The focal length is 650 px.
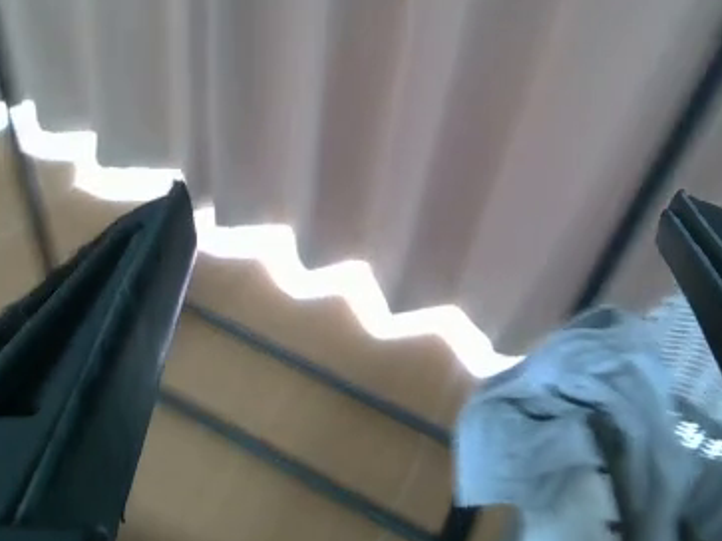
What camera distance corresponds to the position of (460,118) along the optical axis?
797 millimetres

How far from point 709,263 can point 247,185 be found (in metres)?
0.909

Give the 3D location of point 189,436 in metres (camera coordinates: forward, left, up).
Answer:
(0.810, 0.209, -0.204)

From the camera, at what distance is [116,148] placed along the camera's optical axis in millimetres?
1024

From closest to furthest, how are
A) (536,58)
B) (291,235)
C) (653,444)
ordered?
(653,444) → (536,58) → (291,235)

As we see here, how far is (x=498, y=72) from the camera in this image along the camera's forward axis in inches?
29.44

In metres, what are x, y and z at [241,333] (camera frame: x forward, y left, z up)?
(0.907, 0.164, -0.086)

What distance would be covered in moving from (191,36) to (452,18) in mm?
353

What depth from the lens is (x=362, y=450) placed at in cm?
83.3

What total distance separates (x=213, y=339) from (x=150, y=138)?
1.138ft

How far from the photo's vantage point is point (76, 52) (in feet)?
2.999

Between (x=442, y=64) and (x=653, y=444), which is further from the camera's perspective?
(x=442, y=64)

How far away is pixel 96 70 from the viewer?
0.921m

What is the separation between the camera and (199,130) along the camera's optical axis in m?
0.952

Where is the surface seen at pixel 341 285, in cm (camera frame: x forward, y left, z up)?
(98.4, 2.8, -2.2)

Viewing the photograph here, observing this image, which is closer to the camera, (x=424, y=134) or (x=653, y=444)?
(x=653, y=444)

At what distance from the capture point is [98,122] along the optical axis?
38.98 inches

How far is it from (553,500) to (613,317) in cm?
14.0

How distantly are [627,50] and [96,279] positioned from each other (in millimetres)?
689

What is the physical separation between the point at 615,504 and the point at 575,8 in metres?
0.506

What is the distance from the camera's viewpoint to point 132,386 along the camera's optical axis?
14.1cm

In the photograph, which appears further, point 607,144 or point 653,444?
point 607,144

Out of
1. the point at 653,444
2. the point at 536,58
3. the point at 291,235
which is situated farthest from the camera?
the point at 291,235
